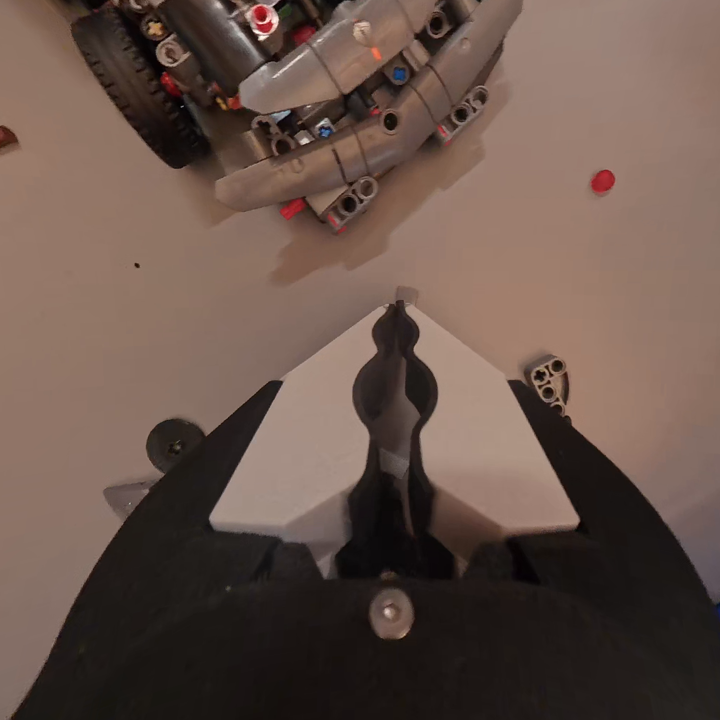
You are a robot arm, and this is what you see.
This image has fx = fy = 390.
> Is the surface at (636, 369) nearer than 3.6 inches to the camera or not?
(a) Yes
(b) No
b
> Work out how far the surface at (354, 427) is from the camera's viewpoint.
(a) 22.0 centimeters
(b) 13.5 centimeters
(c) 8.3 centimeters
c
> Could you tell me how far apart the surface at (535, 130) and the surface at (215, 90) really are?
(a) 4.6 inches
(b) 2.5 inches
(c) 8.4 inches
a
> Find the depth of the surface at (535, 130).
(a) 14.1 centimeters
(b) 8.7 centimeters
a
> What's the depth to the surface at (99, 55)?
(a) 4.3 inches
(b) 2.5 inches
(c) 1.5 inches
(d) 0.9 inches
a
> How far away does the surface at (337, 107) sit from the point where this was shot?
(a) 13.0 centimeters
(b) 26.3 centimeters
a
